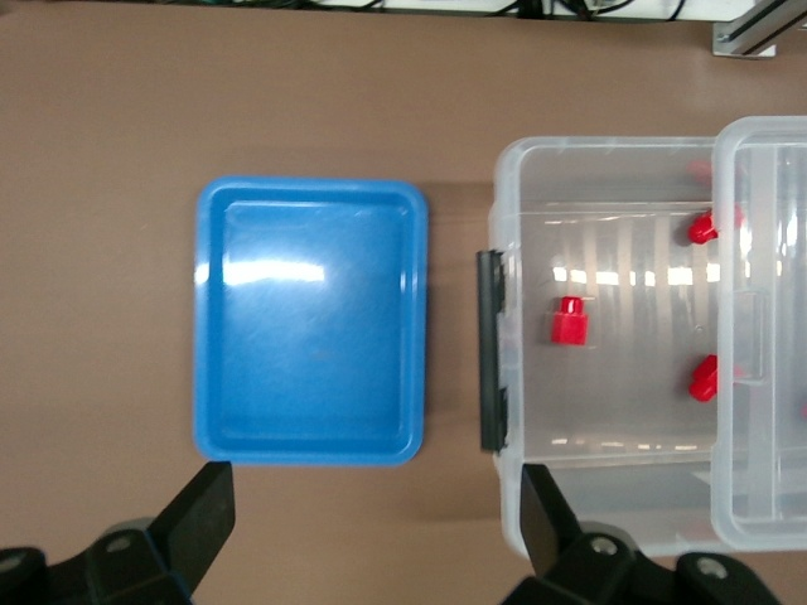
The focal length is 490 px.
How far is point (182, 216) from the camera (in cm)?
58.1
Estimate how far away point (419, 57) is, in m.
0.595
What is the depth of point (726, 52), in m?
0.612
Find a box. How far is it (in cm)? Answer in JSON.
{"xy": [593, 214], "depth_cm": 60.8}
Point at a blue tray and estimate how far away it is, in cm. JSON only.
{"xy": [312, 264], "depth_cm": 58.9}
